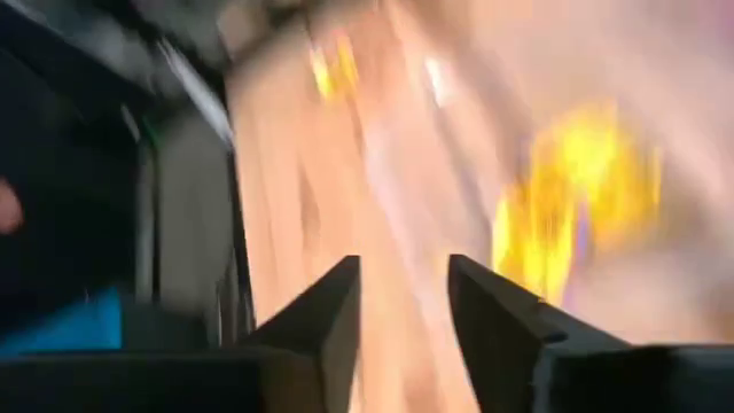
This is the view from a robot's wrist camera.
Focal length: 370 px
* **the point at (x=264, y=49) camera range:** 645 millimetres
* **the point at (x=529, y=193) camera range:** 354 millimetres
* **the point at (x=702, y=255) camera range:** 283 millimetres
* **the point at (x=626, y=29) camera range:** 360 millimetres
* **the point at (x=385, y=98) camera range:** 491 millimetres
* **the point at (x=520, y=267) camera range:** 341 millimetres
